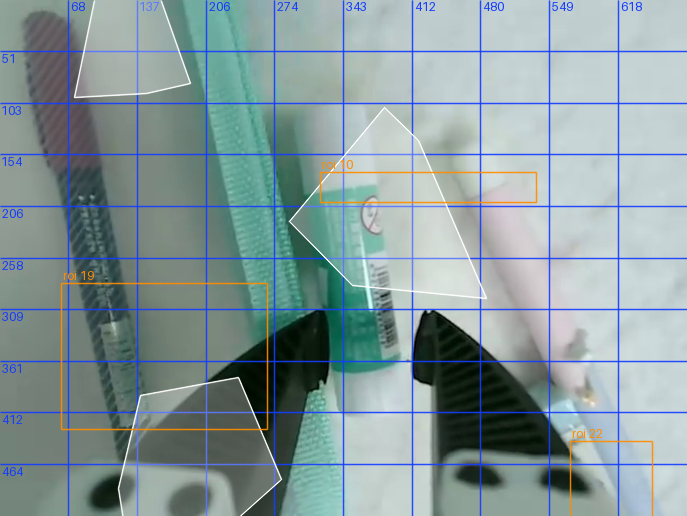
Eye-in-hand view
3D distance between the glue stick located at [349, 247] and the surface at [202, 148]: 0.056 m.
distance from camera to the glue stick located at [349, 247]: 0.138 m.
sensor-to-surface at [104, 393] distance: 0.152 m.
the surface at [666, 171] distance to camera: 0.163 m.
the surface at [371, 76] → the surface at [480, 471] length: 0.118 m.
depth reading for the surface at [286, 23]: 0.150 m.
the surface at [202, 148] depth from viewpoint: 0.150 m.
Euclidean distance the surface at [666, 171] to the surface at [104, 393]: 0.196 m.
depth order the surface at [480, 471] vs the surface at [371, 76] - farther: The surface at [371, 76].
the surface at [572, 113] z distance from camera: 0.159 m.
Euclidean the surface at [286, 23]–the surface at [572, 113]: 0.096 m.
